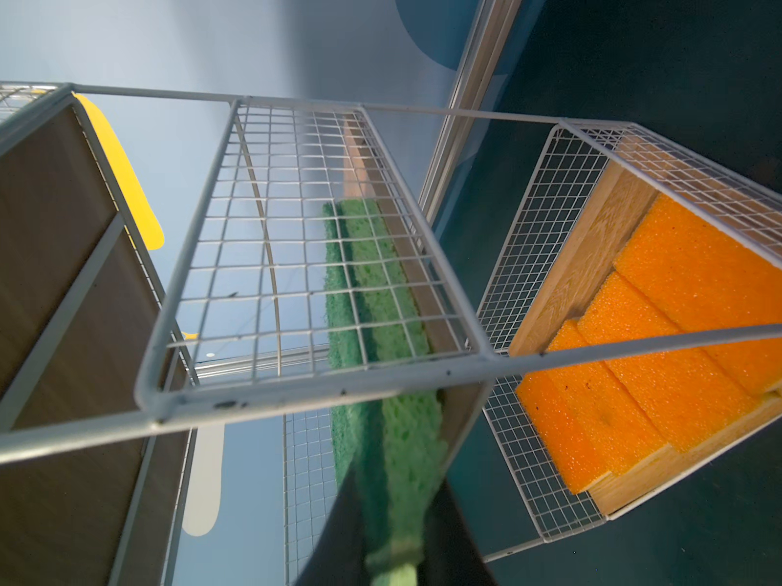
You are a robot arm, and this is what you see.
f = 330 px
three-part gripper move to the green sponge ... 0.000 metres to the left; 0.021 metres up; 0.007 metres back
